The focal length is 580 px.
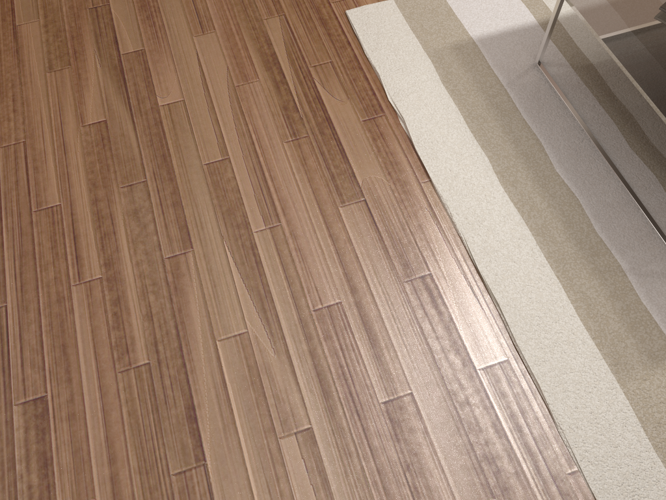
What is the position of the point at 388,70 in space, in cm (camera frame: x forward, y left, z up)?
(193, -19, 60)

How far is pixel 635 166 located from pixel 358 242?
0.86 metres

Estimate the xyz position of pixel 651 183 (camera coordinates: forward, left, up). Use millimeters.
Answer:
(1674, -924, 194)

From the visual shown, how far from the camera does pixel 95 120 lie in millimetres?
1873

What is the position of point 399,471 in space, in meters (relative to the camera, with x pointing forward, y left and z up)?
(1.32, -0.15, -0.51)

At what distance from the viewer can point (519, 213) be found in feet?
5.39

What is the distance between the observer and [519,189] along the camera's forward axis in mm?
1680

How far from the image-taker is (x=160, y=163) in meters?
1.78

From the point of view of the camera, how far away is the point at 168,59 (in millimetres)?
2000

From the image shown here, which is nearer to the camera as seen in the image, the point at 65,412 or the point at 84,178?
the point at 65,412

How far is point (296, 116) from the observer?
1.85 m

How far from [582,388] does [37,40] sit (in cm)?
210

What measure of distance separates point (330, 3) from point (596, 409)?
1613 millimetres

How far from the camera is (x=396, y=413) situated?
4.55 ft

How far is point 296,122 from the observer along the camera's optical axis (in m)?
1.84

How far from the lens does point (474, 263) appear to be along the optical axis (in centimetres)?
157

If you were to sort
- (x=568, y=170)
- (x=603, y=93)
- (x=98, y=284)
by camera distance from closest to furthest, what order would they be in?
(x=98, y=284)
(x=568, y=170)
(x=603, y=93)

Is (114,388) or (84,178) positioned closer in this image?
(114,388)

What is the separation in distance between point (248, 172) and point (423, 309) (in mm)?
670

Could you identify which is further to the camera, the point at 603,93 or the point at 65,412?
the point at 603,93

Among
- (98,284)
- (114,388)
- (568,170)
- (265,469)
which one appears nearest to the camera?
(265,469)

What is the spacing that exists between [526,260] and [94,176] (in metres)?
1.29

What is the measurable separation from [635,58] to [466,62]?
0.54m
